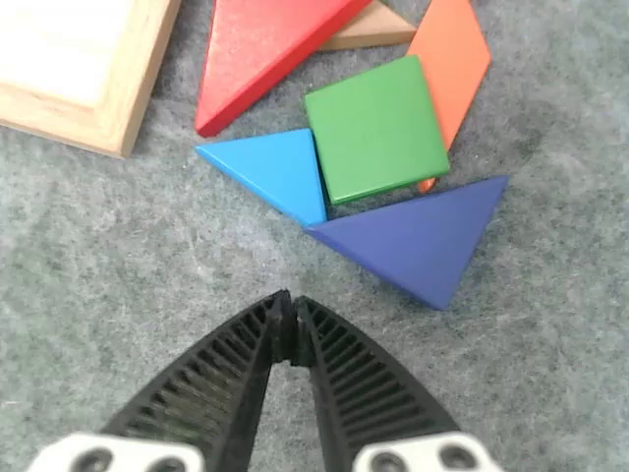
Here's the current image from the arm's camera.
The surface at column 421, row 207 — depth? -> 128 mm
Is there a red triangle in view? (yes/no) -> yes
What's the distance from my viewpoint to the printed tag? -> I can't answer that: there isn't a printed tag in the photo.
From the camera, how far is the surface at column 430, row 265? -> 128 mm
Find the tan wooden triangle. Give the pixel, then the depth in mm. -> column 368, row 30, 136 mm
